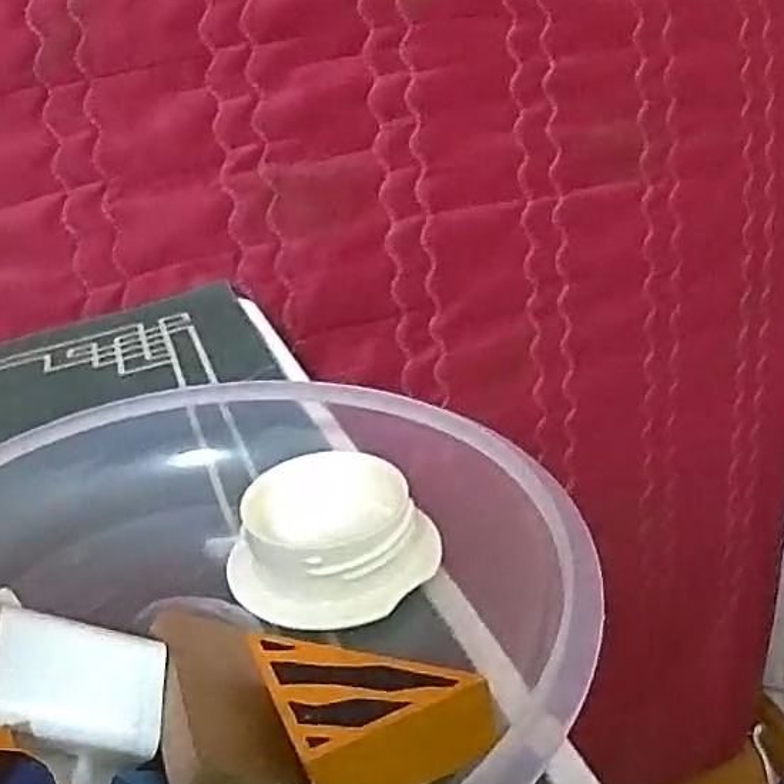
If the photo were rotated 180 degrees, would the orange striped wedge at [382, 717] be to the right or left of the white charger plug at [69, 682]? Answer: Left.
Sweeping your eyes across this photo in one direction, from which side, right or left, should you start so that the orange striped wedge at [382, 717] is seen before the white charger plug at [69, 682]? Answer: Right.
